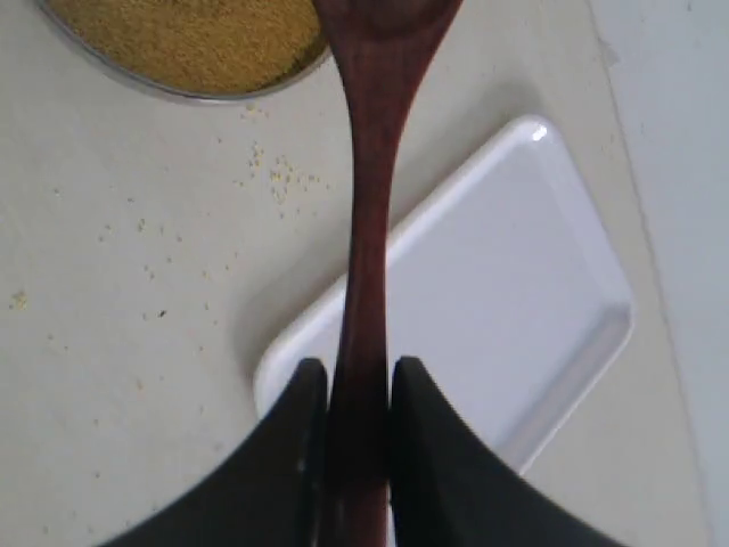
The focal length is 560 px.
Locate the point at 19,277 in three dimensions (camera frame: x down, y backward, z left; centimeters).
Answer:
(1.2, -24.3, 14.7)

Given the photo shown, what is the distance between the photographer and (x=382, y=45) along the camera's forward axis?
0.374 feet

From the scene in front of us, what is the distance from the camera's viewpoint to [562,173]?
389 millimetres

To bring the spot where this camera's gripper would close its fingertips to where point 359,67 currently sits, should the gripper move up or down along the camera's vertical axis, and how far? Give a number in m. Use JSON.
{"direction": "up", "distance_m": 0.068}

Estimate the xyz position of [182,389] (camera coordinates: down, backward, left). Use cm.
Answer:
(6.9, -27.9, 8.9)

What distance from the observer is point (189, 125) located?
274mm

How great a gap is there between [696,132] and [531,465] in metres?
0.256

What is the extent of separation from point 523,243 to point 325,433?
0.312m

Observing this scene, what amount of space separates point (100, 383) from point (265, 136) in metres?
0.143

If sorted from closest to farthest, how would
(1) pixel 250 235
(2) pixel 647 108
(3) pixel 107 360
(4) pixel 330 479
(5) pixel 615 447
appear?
(4) pixel 330 479
(3) pixel 107 360
(1) pixel 250 235
(2) pixel 647 108
(5) pixel 615 447

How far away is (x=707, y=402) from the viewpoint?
18.44 inches

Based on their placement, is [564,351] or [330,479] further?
[564,351]

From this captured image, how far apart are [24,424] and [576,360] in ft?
1.150

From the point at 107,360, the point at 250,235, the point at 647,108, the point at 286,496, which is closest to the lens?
the point at 286,496

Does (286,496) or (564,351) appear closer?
(286,496)

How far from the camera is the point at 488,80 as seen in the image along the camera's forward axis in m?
0.362

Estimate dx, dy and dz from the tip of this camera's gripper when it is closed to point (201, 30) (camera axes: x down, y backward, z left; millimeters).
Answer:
(-123, -115, 66)

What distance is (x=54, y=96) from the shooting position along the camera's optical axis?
24.6cm

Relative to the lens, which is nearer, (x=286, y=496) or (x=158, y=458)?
(x=286, y=496)

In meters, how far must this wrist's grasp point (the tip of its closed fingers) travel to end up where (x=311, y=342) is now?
0.193

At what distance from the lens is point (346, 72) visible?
0.372 ft

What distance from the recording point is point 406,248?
0.336m

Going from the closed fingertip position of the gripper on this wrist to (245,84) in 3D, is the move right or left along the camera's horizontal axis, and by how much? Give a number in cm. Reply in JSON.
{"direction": "left", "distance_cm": 5.0}

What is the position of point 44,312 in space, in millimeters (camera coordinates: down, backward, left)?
(28, -248, 139)

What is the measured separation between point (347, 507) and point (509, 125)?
1.016 feet

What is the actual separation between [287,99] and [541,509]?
263 mm

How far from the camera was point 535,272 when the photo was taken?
0.391 m
